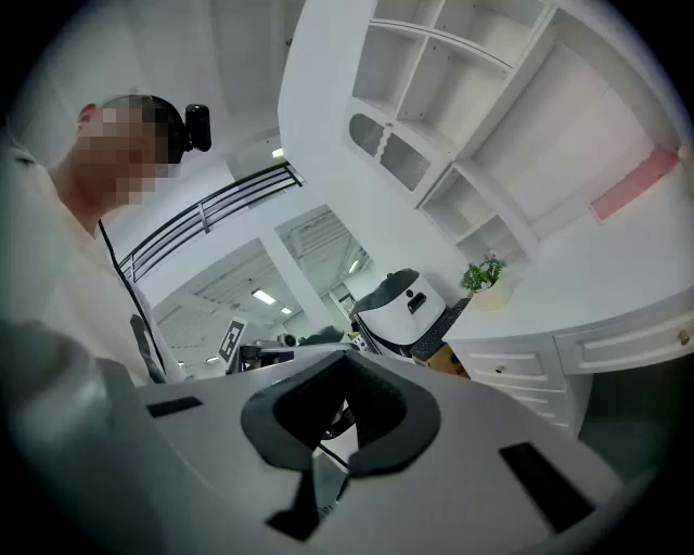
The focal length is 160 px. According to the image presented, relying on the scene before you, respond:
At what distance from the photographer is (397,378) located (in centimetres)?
7.0

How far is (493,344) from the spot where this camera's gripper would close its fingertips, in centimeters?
51.2

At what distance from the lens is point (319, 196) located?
2089 millimetres

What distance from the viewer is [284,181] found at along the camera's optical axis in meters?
2.353

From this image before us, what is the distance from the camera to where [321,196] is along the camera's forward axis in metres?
2.063

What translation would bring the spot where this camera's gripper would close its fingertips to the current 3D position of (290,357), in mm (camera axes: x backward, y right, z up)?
(-40, -49, -27)

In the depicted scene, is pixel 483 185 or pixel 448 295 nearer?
pixel 483 185

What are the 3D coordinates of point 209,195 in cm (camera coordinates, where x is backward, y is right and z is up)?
(-203.7, -220.9, 127.9)

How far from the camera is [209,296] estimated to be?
236.9 cm

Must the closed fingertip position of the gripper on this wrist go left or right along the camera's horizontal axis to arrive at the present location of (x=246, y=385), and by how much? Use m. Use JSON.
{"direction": "left", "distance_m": 0.041}

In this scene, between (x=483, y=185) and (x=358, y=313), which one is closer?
(x=483, y=185)

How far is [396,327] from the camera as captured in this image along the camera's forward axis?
36.49 inches

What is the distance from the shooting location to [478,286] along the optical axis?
47.4 cm

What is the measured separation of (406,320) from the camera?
3.023ft

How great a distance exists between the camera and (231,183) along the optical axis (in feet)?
7.165

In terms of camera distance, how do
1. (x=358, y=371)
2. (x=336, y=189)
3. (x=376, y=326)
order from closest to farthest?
(x=358, y=371), (x=376, y=326), (x=336, y=189)

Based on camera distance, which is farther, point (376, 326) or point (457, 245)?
point (376, 326)

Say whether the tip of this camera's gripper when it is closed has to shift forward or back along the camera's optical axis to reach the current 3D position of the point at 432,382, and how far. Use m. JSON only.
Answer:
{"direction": "back", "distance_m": 0.042}

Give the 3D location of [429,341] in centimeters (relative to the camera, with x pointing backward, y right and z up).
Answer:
(-70.0, 38.9, -31.6)

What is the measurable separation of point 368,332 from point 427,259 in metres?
0.700

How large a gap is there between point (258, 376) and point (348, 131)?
3.598 feet

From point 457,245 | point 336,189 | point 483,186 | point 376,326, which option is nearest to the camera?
point 483,186

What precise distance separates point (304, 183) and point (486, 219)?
252.5cm

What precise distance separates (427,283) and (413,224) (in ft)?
1.409

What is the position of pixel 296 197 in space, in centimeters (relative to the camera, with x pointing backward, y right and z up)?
(-202.5, -67.7, 103.1)

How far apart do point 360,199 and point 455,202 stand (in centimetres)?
89.5

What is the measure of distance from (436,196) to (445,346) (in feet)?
2.287
